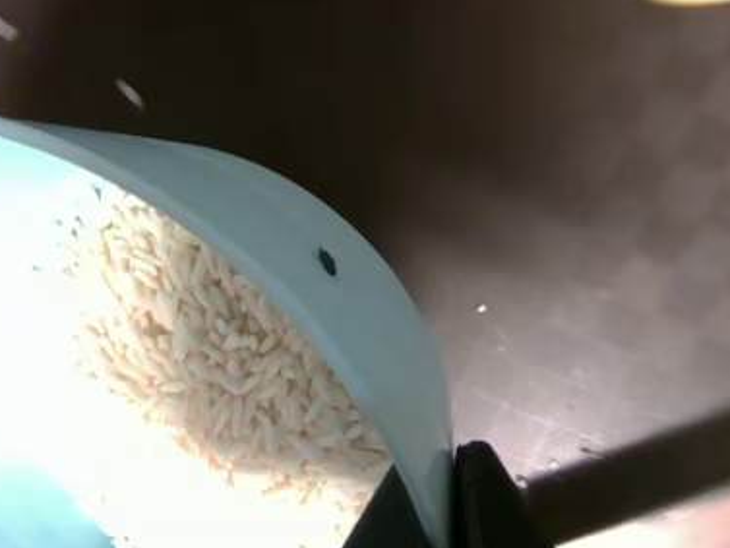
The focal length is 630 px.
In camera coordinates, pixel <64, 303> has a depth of 13.4 cm.
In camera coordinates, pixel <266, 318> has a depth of 12.4 cm.
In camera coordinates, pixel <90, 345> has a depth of 13.5 cm.
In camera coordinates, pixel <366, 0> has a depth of 14.7 cm.
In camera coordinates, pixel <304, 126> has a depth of 15.5 cm.
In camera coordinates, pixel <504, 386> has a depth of 16.2 cm.
